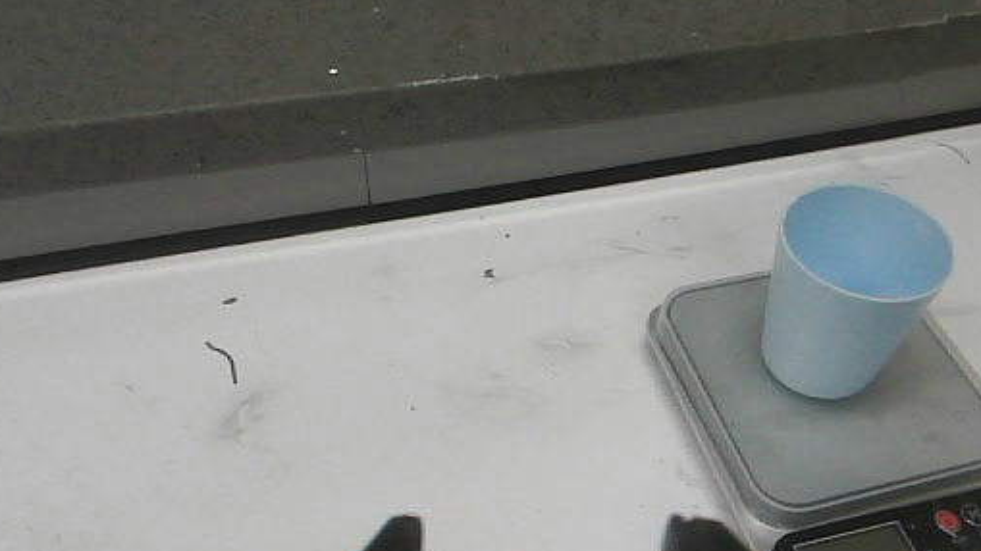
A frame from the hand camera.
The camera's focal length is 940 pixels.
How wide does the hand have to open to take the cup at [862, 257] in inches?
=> 2.7 inches
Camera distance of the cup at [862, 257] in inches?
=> 17.8 inches
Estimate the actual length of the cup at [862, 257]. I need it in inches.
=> 3.9 inches
